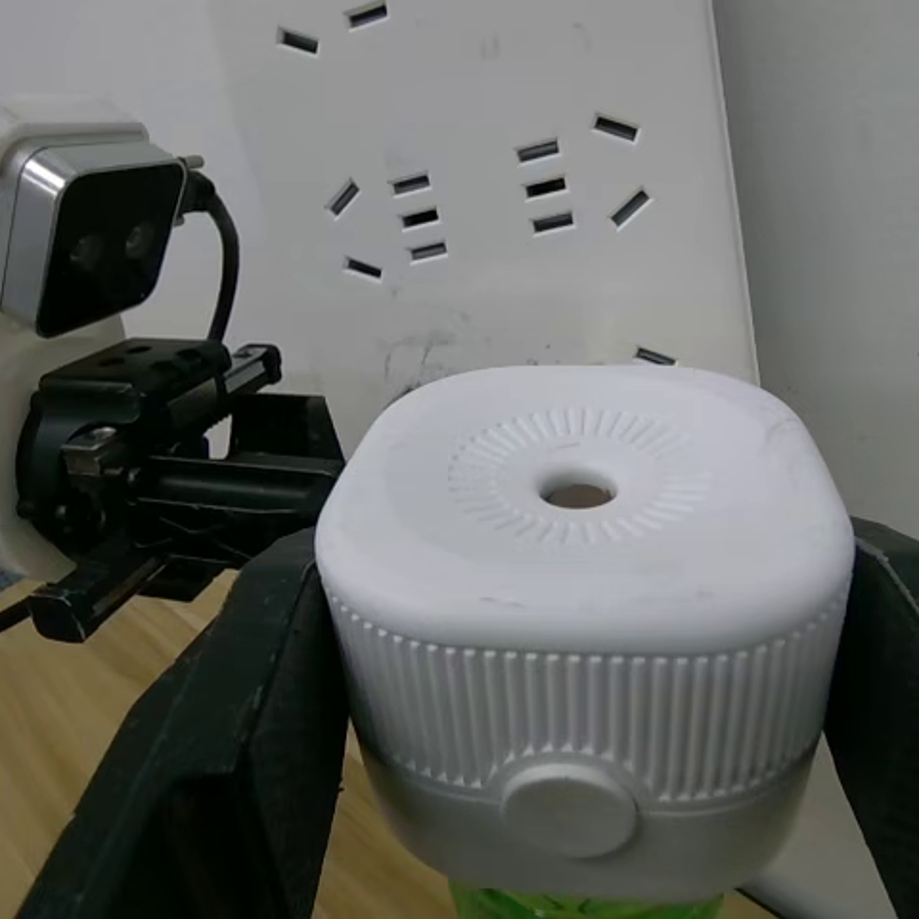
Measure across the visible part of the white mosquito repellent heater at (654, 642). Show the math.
Physical span ≈ 4.9 cm
Edge pixels: (339, 642), (839, 642)
Apparent span = 839 − 339 = 500 px
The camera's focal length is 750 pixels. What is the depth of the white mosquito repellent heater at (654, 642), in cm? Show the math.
Distance from the camera = focal length × physical span ÷ apparent span = 750 × 4.9 ÷ 500 = 7.4 cm
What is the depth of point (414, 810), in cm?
7.8
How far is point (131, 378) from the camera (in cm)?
16.5
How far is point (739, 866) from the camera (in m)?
0.077
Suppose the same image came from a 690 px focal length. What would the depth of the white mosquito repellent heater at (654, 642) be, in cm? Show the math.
Distance from the camera = focal length × physical span ÷ apparent span = 690 × 4.9 ÷ 500 = 6.8 cm
